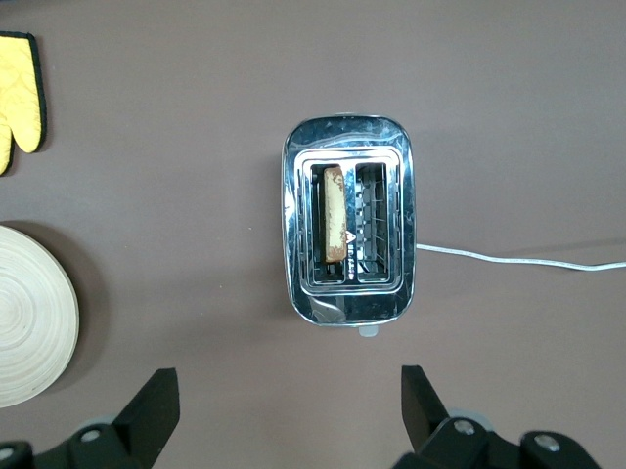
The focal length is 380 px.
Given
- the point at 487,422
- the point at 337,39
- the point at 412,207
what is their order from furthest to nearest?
1. the point at 487,422
2. the point at 337,39
3. the point at 412,207

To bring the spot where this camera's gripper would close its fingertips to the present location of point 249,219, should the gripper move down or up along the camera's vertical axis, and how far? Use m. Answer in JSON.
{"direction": "up", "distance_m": 0.087}

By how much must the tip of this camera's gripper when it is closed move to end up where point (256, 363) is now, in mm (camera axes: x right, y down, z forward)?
(-89, 158, 478)

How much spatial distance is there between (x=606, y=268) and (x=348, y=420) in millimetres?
501

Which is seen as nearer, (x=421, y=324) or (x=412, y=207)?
(x=412, y=207)

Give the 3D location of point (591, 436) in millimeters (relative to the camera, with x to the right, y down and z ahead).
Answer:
(474, 345, 646)

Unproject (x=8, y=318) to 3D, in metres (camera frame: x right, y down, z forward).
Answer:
(-0.506, 0.135, 0.618)

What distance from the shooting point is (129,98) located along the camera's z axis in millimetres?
609

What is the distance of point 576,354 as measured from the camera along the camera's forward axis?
63.4cm

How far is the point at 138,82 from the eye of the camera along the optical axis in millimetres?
607

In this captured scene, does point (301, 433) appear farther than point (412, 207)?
Yes

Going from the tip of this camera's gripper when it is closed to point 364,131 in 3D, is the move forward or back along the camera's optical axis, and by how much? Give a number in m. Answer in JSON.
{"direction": "forward", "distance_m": 0.266}

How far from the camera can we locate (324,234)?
0.452 meters

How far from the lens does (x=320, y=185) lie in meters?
0.448

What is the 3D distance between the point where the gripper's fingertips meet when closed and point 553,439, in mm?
99

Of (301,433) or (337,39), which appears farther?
(301,433)

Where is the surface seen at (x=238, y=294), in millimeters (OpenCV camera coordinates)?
(-129, 98, 633)

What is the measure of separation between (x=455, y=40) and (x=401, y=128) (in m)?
0.275

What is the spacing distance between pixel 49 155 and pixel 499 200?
0.742m

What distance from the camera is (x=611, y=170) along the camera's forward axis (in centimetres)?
60.9

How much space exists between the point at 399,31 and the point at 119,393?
763mm

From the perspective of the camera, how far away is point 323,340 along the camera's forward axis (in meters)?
0.637

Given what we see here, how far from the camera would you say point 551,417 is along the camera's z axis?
644 millimetres

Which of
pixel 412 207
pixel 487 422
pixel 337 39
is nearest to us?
pixel 412 207

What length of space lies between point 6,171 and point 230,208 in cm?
37.7

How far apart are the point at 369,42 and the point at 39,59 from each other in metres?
0.531

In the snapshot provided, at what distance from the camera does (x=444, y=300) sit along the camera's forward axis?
629 mm
